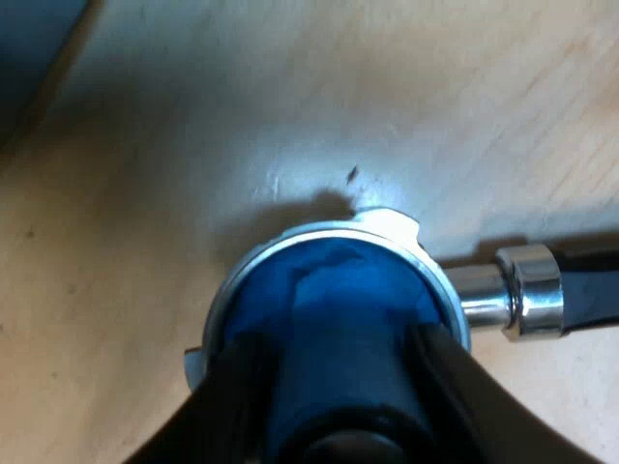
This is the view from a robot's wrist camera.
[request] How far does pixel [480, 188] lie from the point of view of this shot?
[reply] 16.4 cm
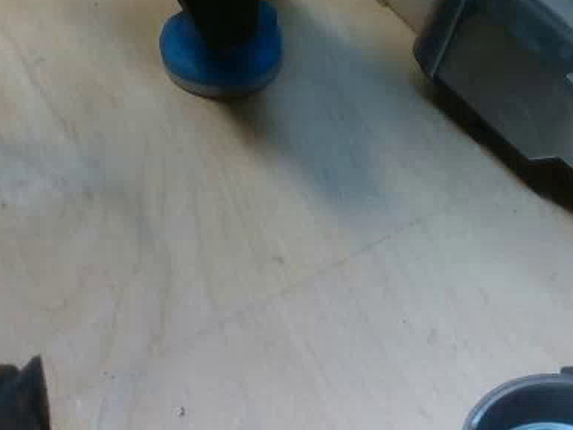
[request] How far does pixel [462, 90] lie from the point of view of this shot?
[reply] 34.6 cm
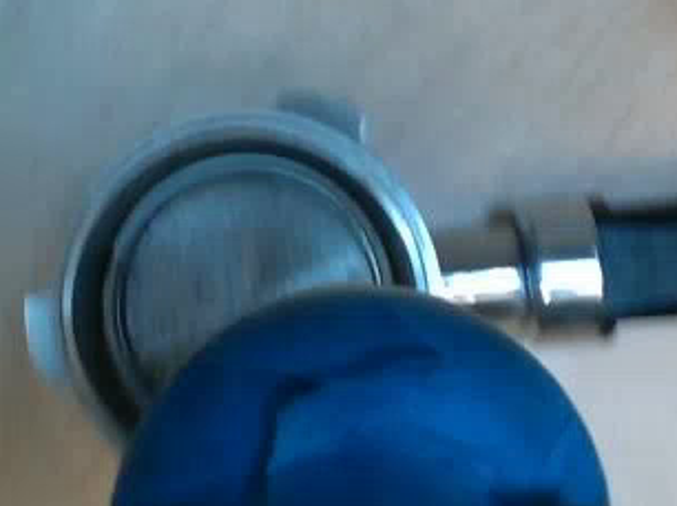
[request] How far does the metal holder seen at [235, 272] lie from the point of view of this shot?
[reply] 22.6 cm
